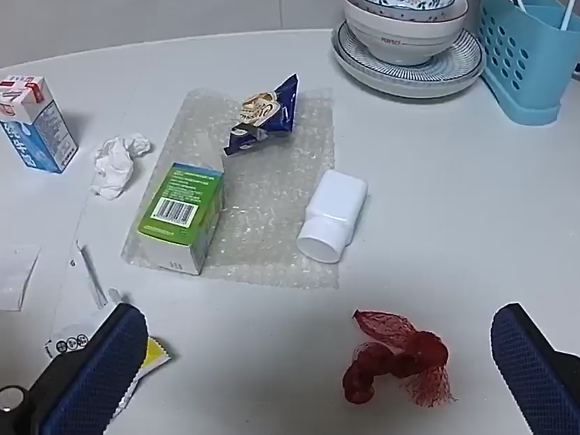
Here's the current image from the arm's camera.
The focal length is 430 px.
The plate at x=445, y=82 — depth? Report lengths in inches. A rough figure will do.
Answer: 18in
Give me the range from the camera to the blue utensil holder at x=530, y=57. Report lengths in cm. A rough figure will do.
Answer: 41cm
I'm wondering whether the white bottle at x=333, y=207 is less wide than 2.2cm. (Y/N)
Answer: N
